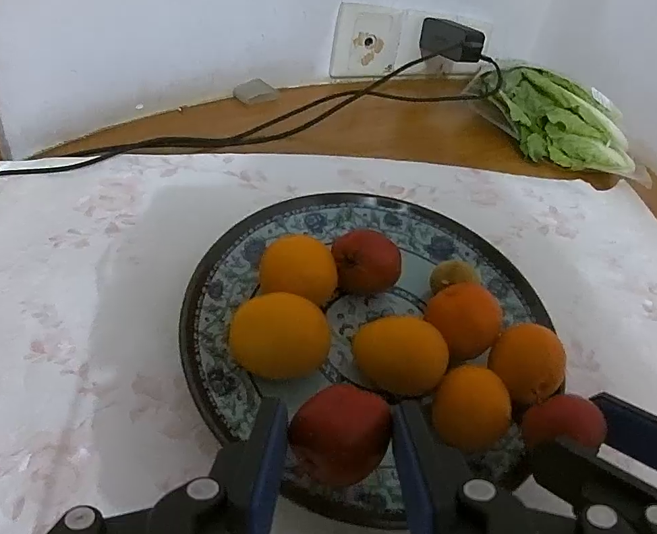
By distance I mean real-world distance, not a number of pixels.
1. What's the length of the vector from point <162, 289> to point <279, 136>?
17.1 cm.
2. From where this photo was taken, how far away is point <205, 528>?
6.5 cm.
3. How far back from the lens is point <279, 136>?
31.2 cm.
